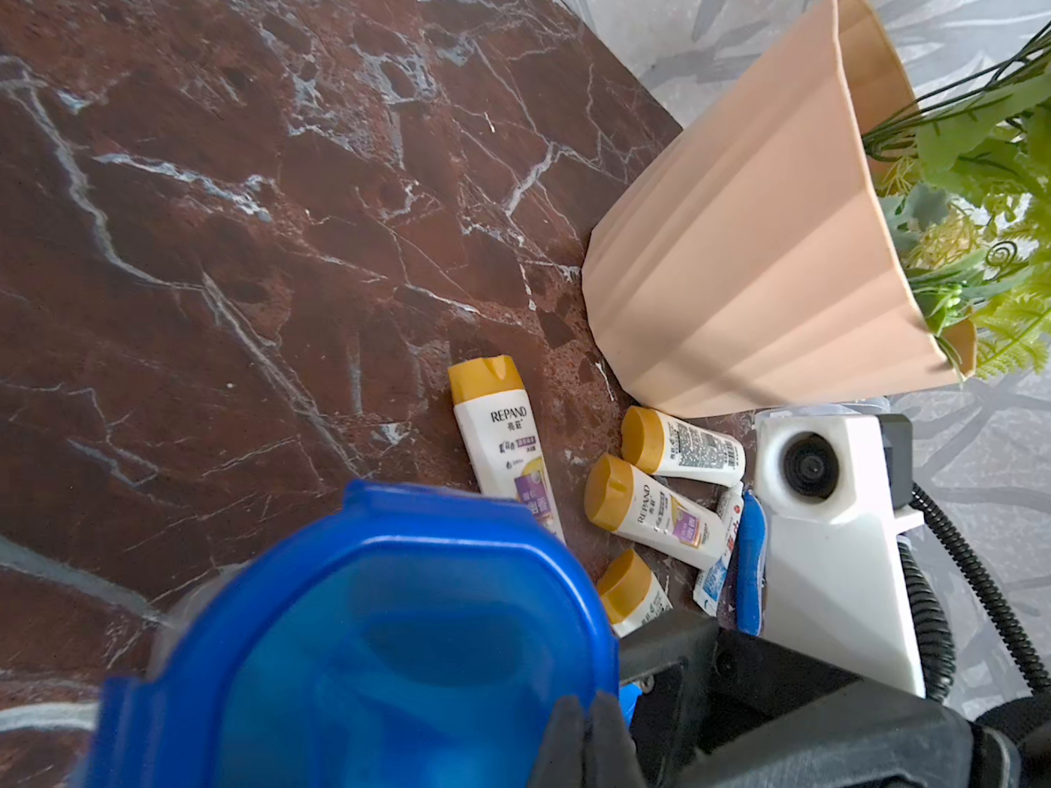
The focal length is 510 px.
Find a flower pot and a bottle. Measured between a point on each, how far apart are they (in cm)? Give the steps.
Flower pot: pixel (744, 285), depth ≈ 24.6 cm
Bottle: pixel (493, 420), depth ≈ 25.1 cm
Gap in the image plane ≈ 13.8 cm
Depth gap = 25.1 − 24.6 = 0.5 cm
Straight-line distance = √(gap in the image plane² + depth gap²) = √(13.8² + 0.5²) = 13.8 cm
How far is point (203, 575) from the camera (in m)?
0.181
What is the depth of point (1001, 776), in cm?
12.3
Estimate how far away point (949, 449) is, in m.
0.774
